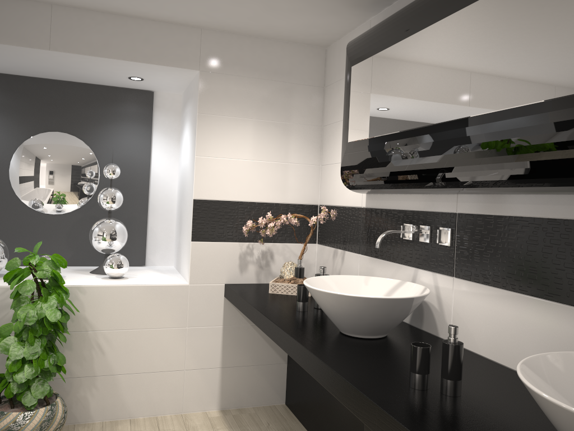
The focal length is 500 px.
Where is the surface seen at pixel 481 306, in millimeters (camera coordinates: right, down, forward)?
(774, 427, 1973)

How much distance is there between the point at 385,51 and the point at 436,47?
391 mm

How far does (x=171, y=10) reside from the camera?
117 inches

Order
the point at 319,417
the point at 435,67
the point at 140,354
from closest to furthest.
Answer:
the point at 435,67
the point at 319,417
the point at 140,354

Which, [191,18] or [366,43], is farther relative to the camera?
[191,18]

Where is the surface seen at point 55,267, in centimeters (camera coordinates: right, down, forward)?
(-128, 38, 275)

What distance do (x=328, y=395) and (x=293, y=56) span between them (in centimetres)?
222

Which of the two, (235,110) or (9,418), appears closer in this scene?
(9,418)

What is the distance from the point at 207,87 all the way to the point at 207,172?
0.55 metres

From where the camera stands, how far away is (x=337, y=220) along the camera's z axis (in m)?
3.25

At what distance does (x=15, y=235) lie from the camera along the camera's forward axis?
3637 millimetres

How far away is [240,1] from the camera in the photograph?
9.17ft

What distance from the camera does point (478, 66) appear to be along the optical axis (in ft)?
5.49

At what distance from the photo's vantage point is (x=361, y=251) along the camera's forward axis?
2.92 meters

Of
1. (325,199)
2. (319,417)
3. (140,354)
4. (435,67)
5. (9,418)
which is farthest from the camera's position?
(325,199)

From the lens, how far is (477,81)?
65.9 inches

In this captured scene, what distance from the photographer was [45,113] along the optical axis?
3.69 metres

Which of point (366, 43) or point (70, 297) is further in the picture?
point (70, 297)

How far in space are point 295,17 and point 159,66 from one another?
3.04ft

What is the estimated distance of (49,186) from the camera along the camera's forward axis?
3.66 metres

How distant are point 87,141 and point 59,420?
6.58ft

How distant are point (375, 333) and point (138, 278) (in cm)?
187

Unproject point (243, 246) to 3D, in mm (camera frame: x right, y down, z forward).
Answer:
(-294, 322, 3368)
